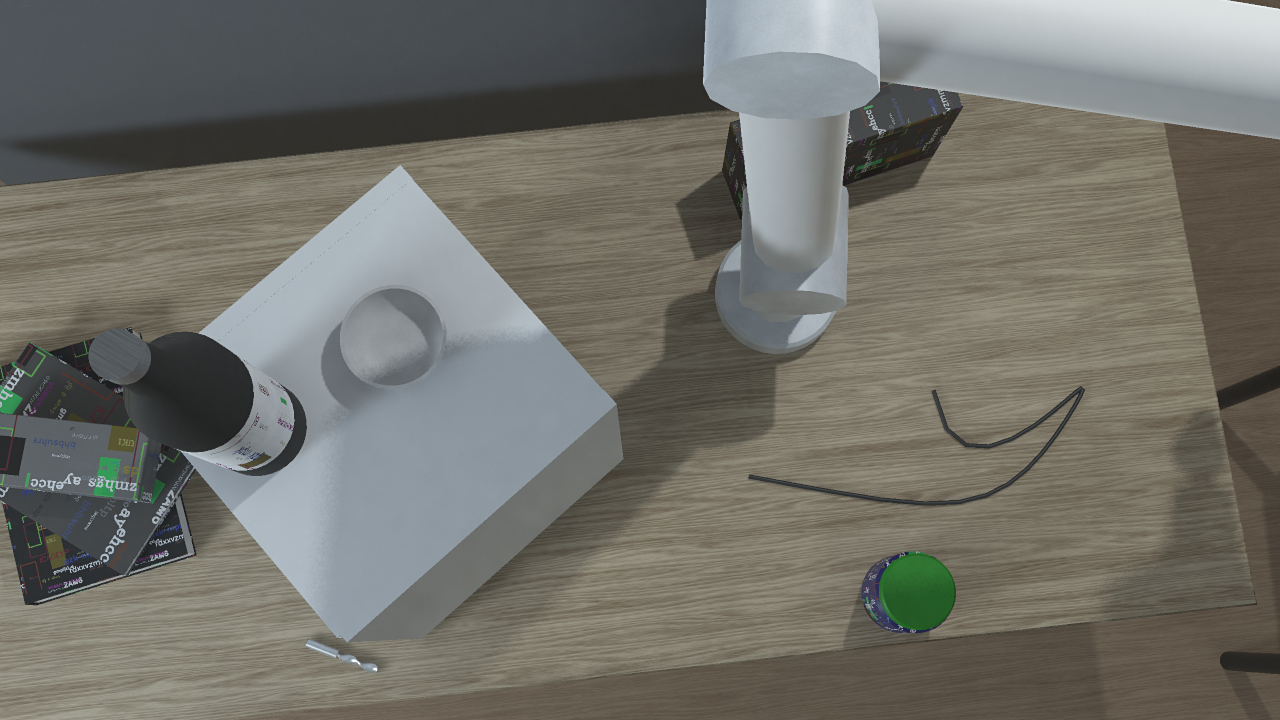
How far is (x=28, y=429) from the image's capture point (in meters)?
1.371

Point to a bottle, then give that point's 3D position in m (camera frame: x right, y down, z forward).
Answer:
(203, 400), at (-0.278, 0.026, 0.874)

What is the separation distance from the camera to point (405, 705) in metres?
2.030

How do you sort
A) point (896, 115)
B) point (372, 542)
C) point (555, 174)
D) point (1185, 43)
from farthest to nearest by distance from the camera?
1. point (555, 174)
2. point (896, 115)
3. point (372, 542)
4. point (1185, 43)

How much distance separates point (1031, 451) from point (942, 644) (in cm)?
68.4

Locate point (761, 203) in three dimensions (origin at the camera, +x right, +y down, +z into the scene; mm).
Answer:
(94, -122, 1068)

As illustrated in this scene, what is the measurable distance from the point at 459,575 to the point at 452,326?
252 mm

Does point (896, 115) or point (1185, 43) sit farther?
point (896, 115)

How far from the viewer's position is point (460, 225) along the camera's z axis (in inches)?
58.83

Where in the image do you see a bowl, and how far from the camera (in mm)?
[393, 337], 1094 mm

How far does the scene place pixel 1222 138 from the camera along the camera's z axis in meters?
2.194

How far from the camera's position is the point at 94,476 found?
1.362 meters

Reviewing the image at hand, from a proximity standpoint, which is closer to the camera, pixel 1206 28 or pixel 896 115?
pixel 1206 28

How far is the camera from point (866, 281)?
1.481 meters

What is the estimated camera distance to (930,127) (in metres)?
1.395

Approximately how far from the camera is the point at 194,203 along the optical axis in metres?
1.500

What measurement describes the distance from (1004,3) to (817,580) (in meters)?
0.777

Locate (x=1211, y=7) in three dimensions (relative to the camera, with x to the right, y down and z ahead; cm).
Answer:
(33.6, -20.7, 80.8)

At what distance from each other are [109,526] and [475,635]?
0.386 metres
